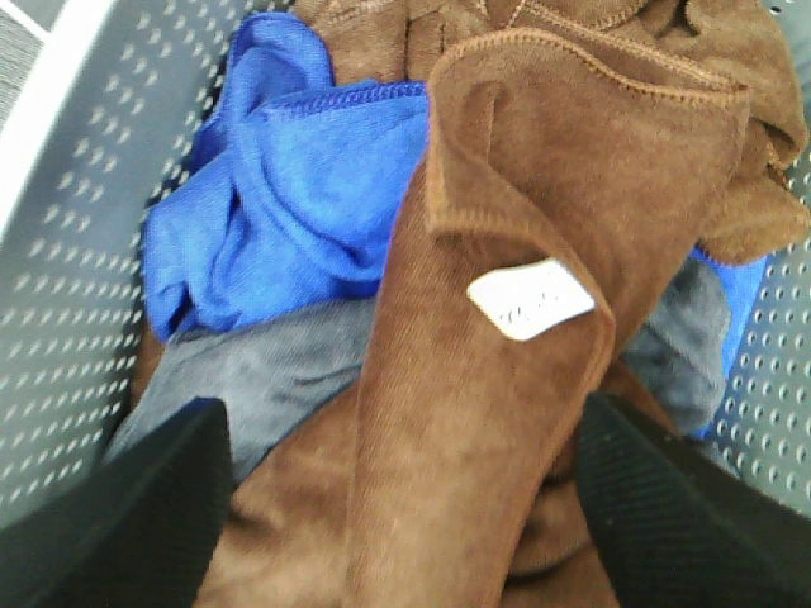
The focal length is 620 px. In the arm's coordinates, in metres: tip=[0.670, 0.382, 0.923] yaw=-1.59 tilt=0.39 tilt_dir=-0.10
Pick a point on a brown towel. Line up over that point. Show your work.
Brown towel: pixel (531, 177)
Spot straight below the gripper: (389, 378)
Offset right in the picture ≈ 0.052 m
Offset up in the picture ≈ 0.071 m
Picture right, in the arm's axes = (cos(yaw), sin(yaw)) = (cos(-1.59), sin(-1.59)) = (-0.019, -1.000)
Picture up, in the arm's axes = (-sin(yaw), cos(yaw)) = (1.000, -0.019)
Move = offset right × picture right + offset up × picture up = 0.052 × (-0.019, -1.000) + 0.071 × (1.000, -0.019) = (0.070, -0.053) m
Goal = tip + move = (0.670, 0.382) + (0.070, -0.053) = (0.740, 0.329) m
Distance to move = √(0.070² + (-0.053)²) = 0.088 m
Lined up before moving (within 0.02 m)? 0.088 ≥ 0.02, so no
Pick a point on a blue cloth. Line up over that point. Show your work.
Blue cloth: pixel (290, 202)
Spot straight below the gripper: (389, 378)
Offset right in the picture ≈ -0.037 m
Offset up in the picture ≈ 0.062 m
Picture right, in the arm's axes = (cos(yaw), sin(yaw)) = (cos(-1.59), sin(-1.59)) = (-0.019, -1.000)
Picture up, in the arm's axes = (-sin(yaw), cos(yaw)) = (1.000, -0.019)
Move = offset right × picture right + offset up × picture up = -0.037 × (-0.019, -1.000) + 0.062 × (1.000, -0.019) = (0.063, 0.036) m
Goal = tip + move = (0.670, 0.382) + (0.063, 0.036) = (0.733, 0.418) m
Distance to move = √(0.063² + 0.036²) = 0.073 m
Lined up before moving (within 0.02 m)? 0.073 ≥ 0.02, so no
